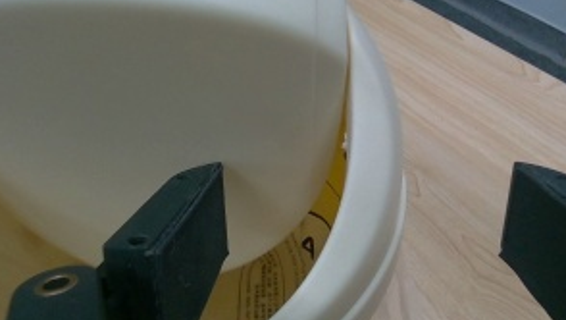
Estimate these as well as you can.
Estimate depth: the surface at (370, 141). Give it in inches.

3.5

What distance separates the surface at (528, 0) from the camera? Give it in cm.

130.1

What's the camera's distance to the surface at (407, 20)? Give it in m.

0.408

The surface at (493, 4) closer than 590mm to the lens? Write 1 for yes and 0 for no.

0

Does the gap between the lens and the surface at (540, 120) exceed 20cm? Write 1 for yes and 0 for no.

1

